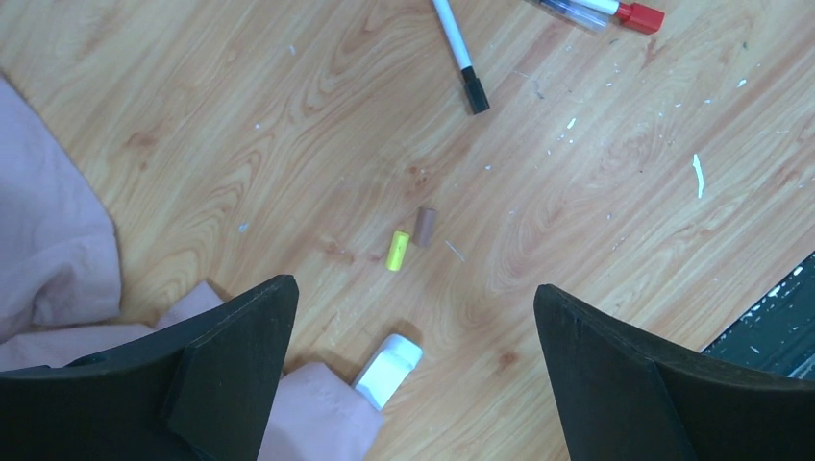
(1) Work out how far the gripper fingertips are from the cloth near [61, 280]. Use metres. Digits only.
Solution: 0.331
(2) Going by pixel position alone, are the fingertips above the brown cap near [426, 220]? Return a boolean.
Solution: false
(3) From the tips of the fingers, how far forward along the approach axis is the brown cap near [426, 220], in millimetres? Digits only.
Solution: 137
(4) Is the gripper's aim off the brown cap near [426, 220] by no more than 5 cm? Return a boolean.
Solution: false
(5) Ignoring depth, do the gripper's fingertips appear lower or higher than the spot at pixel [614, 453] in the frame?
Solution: higher
